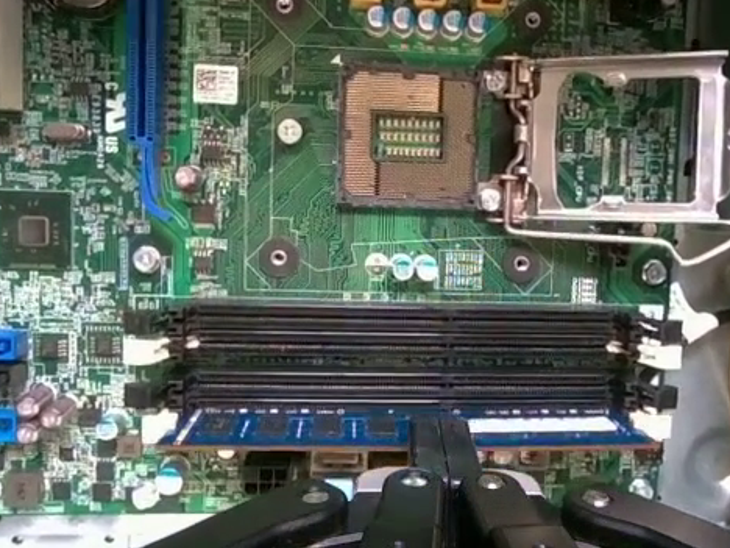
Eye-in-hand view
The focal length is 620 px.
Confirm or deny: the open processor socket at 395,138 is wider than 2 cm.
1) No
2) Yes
2)
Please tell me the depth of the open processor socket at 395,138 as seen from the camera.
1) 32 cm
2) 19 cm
2)
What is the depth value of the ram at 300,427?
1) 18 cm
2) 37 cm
1)
